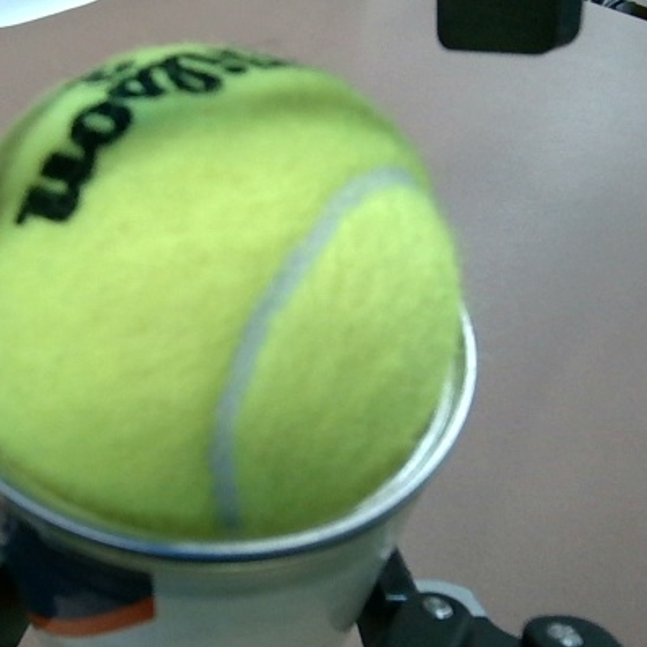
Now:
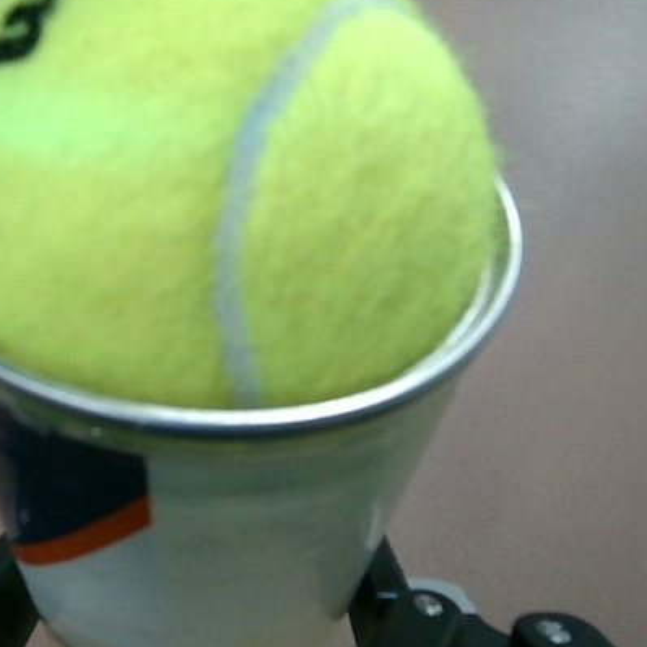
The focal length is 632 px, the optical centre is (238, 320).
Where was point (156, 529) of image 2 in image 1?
[160, 622]
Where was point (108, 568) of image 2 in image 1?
[116, 642]
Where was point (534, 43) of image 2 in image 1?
[524, 74]
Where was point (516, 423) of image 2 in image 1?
[503, 458]
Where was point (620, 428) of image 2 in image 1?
[604, 462]
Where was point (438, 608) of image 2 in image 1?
on the gripper
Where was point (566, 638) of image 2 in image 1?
on the gripper
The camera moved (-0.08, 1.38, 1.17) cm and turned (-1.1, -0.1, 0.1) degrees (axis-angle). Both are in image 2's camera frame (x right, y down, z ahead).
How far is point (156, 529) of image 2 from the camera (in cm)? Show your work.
In image 1: (160, 622)
Lens distortion: small
Without the rotation = (160, 622) rotated by (1.1, 0.1, -0.1) degrees = (162, 607)
Parallax in y = 607 - 529 = 78 px
Pixels from centre = 607 - 320 = 287 px
Depth = (focal length * move down - pixels from centre * move ahead) / parallax = (632 * 1.38 - 287 * 1.17) / 78 = (872.16 - 335.79) / 78 = 536.37 / 78 = 6.9 cm
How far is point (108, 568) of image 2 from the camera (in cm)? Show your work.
In image 1: (116, 642)
Lens distortion: small
Without the rotation = (116, 642) rotated by (1.1, 0.1, -0.1) degrees = (119, 627)
Parallax in y = 627 - 568 = 59 px
Pixels from centre = 627 - 320 = 307 px
Depth = (focal length * move down - pixels from centre * move ahead) / parallax = (632 * 1.38 - 307 * 1.17) / 59 = (872.16 - 359.19) / 59 = 512.97 / 59 = 8.7 cm
